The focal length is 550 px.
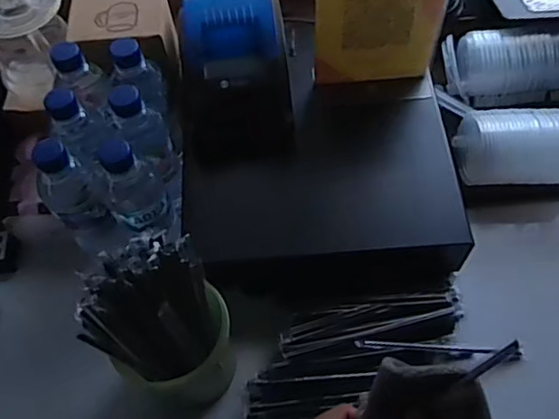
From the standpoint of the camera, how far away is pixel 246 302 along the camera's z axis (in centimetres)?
65.3

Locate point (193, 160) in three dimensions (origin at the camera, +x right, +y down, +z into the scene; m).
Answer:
(-0.108, -0.061, 0.694)

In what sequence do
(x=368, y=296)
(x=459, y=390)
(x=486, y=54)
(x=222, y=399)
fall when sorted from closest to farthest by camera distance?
(x=459, y=390), (x=222, y=399), (x=368, y=296), (x=486, y=54)

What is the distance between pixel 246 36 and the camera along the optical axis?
665 millimetres

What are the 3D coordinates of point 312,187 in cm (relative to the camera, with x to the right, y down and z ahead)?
(4.2, -2.7, 69.8)

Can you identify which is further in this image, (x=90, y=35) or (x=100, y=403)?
(x=100, y=403)

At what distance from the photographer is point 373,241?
65.8 cm

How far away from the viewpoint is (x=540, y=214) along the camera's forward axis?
72.8 centimetres

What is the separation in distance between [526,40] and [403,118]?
0.689 feet

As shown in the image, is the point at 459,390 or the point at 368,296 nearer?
the point at 459,390

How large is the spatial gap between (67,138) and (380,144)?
0.379 m

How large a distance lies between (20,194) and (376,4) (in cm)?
49.1

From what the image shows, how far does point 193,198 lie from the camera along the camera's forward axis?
668 mm

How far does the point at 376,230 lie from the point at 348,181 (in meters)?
0.075

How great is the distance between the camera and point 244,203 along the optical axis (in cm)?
68.0

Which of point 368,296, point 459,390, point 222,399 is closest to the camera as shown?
point 459,390

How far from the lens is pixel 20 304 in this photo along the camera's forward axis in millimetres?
707

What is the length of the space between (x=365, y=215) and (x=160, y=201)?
0.803 feet

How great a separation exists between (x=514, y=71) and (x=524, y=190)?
161 millimetres

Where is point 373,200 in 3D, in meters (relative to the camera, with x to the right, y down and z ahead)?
(0.114, -0.010, 0.677)

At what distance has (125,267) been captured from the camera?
49.4 cm

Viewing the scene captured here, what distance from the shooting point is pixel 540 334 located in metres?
0.638

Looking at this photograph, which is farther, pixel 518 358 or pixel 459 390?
pixel 518 358
